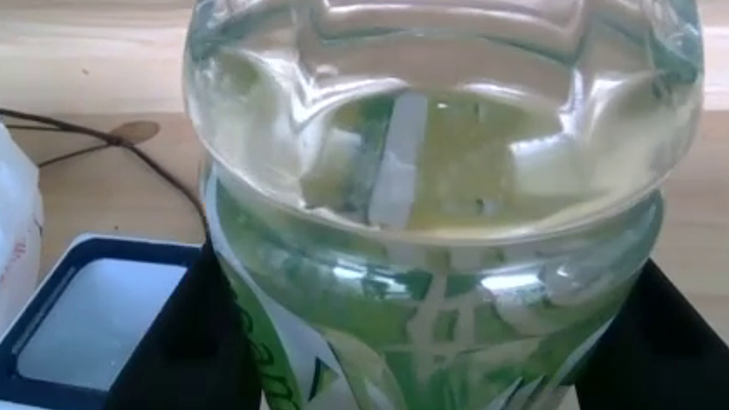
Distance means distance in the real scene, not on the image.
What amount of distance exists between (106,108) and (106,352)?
0.382 meters

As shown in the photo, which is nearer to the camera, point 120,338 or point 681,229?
point 120,338

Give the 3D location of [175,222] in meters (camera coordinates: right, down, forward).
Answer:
(-0.137, 0.013, 0.414)

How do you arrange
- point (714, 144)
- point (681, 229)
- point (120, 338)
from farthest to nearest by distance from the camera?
point (714, 144) → point (681, 229) → point (120, 338)

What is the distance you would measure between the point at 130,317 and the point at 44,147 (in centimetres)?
33.6

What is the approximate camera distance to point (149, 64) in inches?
20.73

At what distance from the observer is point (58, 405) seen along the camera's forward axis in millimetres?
221

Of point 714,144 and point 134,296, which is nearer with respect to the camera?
point 134,296

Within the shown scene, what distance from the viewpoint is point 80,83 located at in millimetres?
545

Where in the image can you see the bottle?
[444, 123]

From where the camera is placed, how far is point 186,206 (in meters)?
0.429

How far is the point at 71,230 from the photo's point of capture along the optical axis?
0.417 metres

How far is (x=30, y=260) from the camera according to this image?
35.4 cm

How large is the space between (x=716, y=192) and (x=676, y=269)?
90mm

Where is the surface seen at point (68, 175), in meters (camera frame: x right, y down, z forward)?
(-0.248, -0.024, 0.476)

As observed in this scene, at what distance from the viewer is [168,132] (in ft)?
1.706

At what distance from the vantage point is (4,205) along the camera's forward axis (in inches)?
13.75

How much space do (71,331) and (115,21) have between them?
349 millimetres
